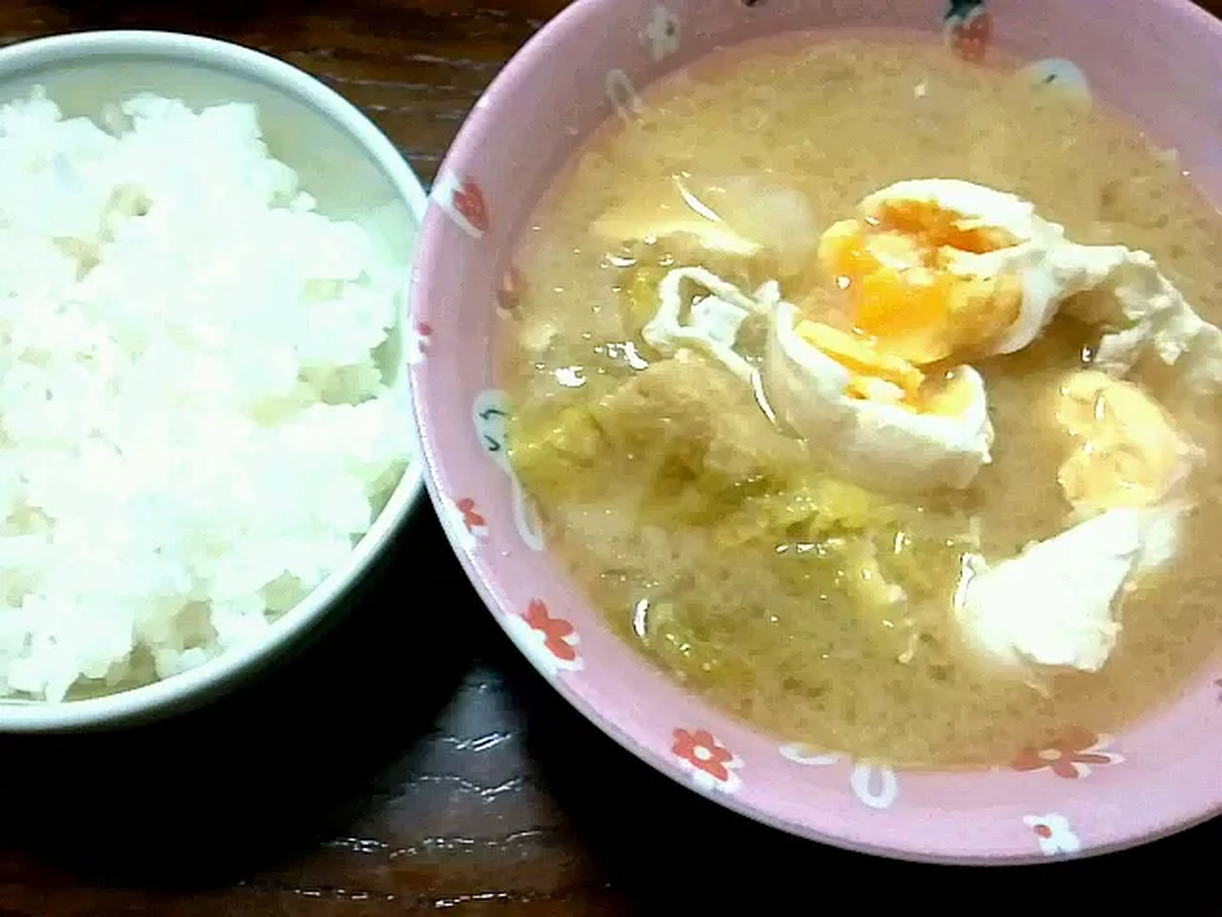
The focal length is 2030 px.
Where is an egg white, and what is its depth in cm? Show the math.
Pixel: (1062, 593)
Opposite edges: (970, 648), (1182, 512)
Size in the image = √((1182 − 970)² + (648 − 512)²) = 252 px
True size ≈ 4.1 cm
Distance = focal length × true size / size in the image = 2030 × 4.1 / 252 = 33.0 cm
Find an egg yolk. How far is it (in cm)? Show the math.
Pixel: (921, 281)
Opposite edges: (823, 235), (1012, 323)
Size in the image = √((1012 − 823)² + (323 − 235)²) = 208 px
True size ≈ 3.6 cm
Distance = focal length × true size / size in the image = 2030 × 3.6 / 208 = 35.1 cm
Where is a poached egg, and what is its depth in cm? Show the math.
Pixel: (875, 407)
Opposite edges: (766, 354), (986, 463)
Size in the image = √((986 − 766)² + (463 − 354)²) = 246 px
True size ≈ 4.1 cm
Distance = focal length × true size / size in the image = 2030 × 4.1 / 246 = 33.8 cm
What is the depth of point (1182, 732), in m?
0.326
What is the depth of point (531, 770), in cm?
36.5
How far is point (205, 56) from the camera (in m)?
0.414
